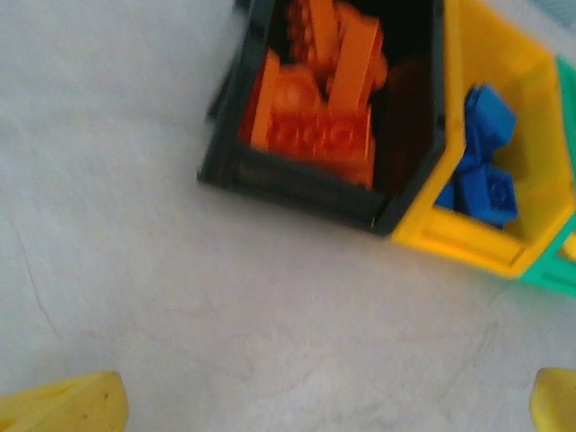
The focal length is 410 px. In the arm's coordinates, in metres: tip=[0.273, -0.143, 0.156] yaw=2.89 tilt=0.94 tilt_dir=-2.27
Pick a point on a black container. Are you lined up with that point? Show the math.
Black container: at (409, 108)
Spot straight below the gripper: (187, 390)
Offset right in the picture ≈ 0.103 m
Offset up in the picture ≈ 0.168 m
Picture right, in the arm's axes = (cos(yaw), sin(yaw)) = (cos(2.89), sin(2.89)) = (-0.969, 0.249)
Picture up, in the arm's axes = (-sin(yaw), cos(yaw)) = (-0.249, -0.969)
Move = offset right × picture right + offset up × picture up = 0.103 × (-0.969, 0.249) + 0.168 × (-0.249, -0.969) = (-0.142, -0.137) m
Goal = tip + move = (0.273, -0.143) + (-0.142, -0.137) = (0.131, -0.280) m
Length of the move = √((-0.142)² + (-0.137)²) = 0.197 m
Lined up (within 0.02 m)? 0.197 ≥ 0.02, so no
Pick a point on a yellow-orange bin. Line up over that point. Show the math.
Yellow-orange bin: at (487, 51)
Spot straight below the gripper: (187, 390)
Offset right in the picture ≈ 0.181 m
Offset up in the picture ≈ 0.245 m
Picture right, in the arm's axes = (cos(yaw), sin(yaw)) = (cos(2.89), sin(2.89)) = (-0.969, 0.249)
Picture up, in the arm's axes = (-sin(yaw), cos(yaw)) = (-0.249, -0.969)
Move = offset right × picture right + offset up × picture up = 0.181 × (-0.969, 0.249) + 0.245 × (-0.249, -0.969) = (-0.236, -0.192) m
Goal = tip + move = (0.273, -0.143) + (-0.236, -0.192) = (0.037, -0.335) m
Length of the move = √((-0.236)² + (-0.192)²) = 0.304 m
Lined up before moving (within 0.02 m)? 0.304 ≥ 0.02, so no
